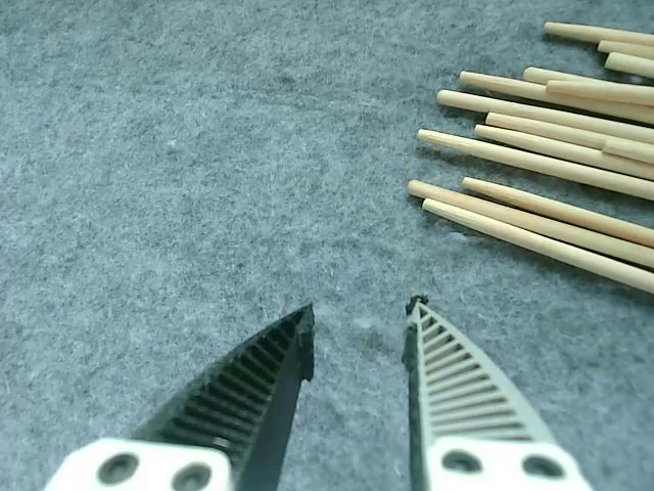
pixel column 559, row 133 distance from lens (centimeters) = 16.2
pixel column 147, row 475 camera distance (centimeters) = 7.2
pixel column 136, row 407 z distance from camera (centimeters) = 17.5
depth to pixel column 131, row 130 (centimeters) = 22.4
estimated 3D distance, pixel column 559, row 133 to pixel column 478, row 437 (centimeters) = 12.0
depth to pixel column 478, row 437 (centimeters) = 8.4
